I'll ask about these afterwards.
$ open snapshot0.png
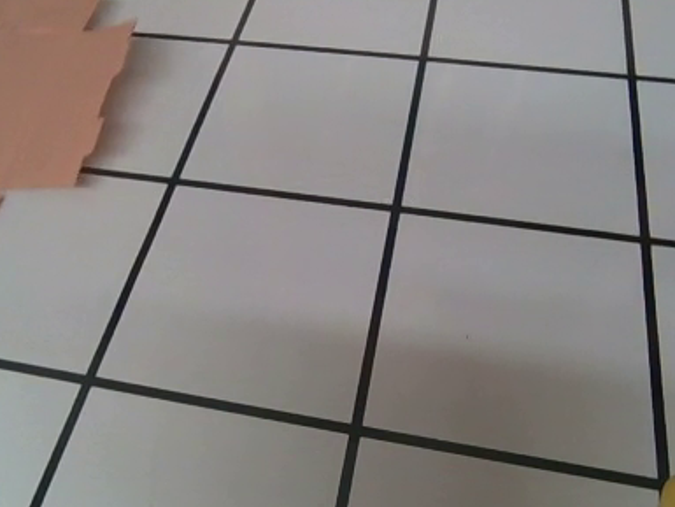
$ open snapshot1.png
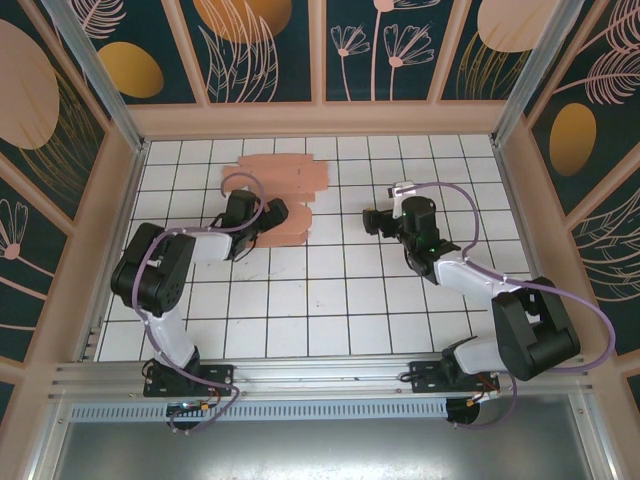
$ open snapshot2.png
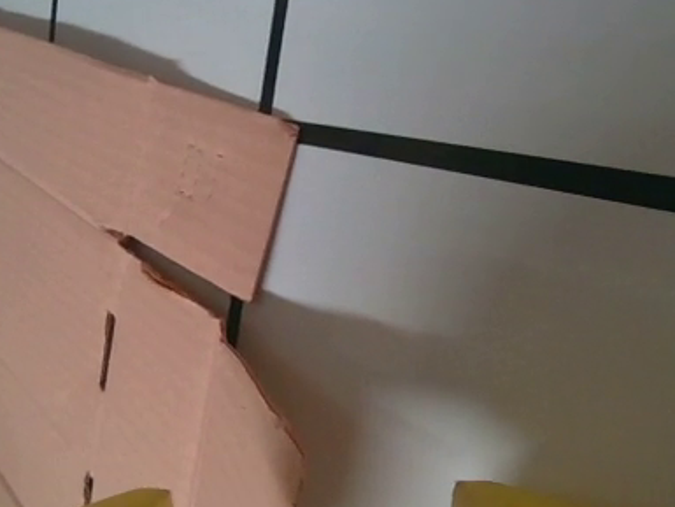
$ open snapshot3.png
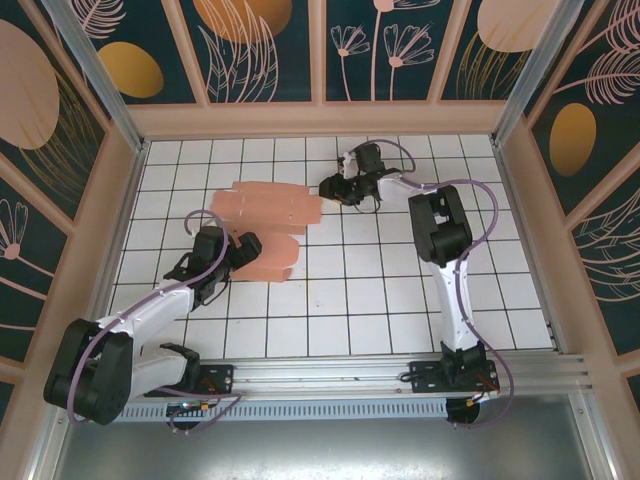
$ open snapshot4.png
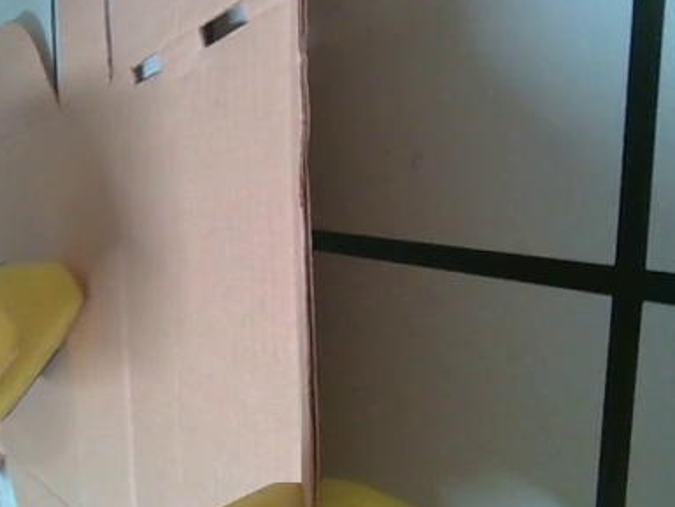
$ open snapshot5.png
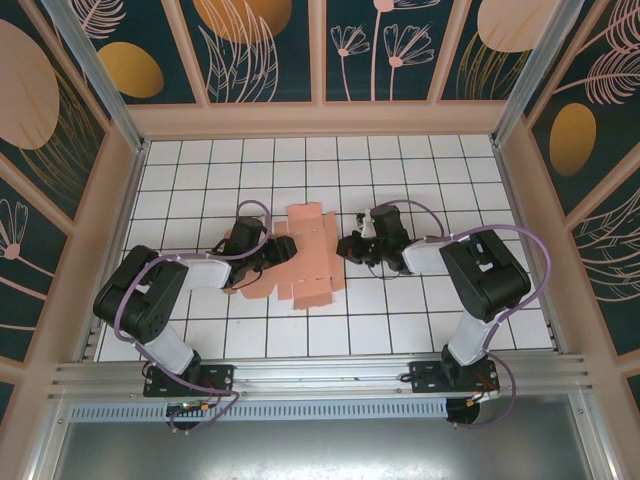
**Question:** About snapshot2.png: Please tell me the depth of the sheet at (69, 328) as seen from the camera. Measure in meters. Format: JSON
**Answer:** {"estimate_m": 0.189}

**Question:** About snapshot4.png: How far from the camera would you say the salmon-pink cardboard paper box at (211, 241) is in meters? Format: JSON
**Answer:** {"estimate_m": 0.159}

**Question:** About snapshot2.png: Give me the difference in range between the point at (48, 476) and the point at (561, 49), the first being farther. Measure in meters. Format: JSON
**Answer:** {"estimate_m": 0.106}

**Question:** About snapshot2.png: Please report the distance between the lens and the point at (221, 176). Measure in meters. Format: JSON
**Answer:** {"estimate_m": 0.139}

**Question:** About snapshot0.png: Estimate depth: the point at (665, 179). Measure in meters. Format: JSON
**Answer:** {"estimate_m": 0.302}

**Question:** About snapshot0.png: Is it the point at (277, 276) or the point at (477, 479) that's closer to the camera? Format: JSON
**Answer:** {"estimate": "point at (477, 479)"}

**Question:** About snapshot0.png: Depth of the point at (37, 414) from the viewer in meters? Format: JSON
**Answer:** {"estimate_m": 0.242}

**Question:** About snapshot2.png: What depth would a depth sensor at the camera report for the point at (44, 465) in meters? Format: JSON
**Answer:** {"estimate_m": 0.200}

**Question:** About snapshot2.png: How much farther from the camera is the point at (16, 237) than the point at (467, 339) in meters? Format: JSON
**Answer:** {"estimate_m": 0.111}

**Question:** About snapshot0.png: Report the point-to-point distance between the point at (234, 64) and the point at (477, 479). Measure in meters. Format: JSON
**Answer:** {"estimate_m": 0.236}

